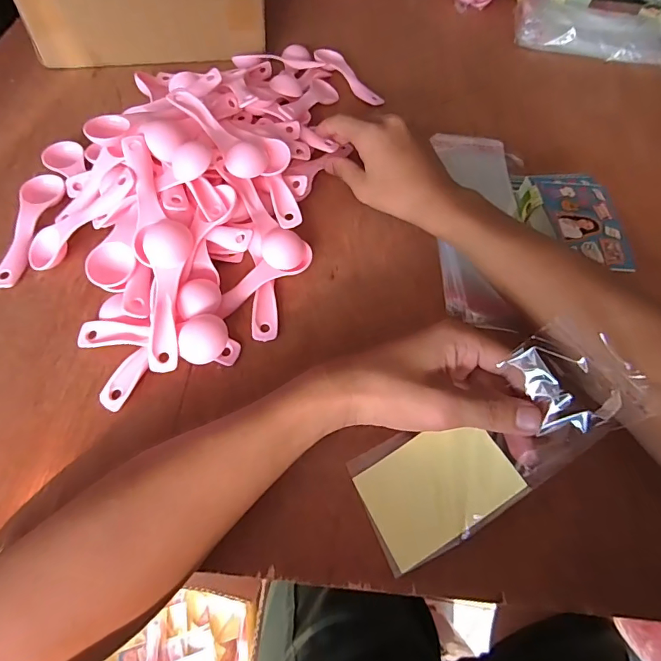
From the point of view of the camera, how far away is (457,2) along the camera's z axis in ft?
2.003

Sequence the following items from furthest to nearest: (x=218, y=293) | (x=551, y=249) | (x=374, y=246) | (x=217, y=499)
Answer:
(x=374, y=246) > (x=218, y=293) > (x=551, y=249) > (x=217, y=499)

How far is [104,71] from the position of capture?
0.491 metres

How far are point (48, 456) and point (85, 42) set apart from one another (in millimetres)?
445

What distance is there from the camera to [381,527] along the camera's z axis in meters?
0.300

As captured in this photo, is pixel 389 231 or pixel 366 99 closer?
pixel 389 231

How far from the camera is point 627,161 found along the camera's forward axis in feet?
1.599

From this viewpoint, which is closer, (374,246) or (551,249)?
(551,249)

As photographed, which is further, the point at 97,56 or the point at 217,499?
the point at 97,56

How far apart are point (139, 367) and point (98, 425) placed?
45 mm

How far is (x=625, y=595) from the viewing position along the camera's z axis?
0.295 meters

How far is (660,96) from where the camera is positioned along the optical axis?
536 millimetres

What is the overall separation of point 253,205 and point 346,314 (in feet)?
0.395

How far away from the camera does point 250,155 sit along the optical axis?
1.174ft

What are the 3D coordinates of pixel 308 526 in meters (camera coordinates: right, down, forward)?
(-0.014, 0.119, 0.300)

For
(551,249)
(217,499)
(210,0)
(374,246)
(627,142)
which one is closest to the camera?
(217,499)

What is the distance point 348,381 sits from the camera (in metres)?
0.271

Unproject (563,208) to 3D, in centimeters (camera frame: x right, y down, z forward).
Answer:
(20.6, -11.0, 38.8)

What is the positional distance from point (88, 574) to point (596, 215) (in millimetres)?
441

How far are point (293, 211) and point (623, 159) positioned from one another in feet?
1.294

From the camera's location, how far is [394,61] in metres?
0.531

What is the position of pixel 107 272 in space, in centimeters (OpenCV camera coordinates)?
(-16.8, -4.6, 33.3)

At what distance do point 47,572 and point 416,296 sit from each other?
29.1 centimetres
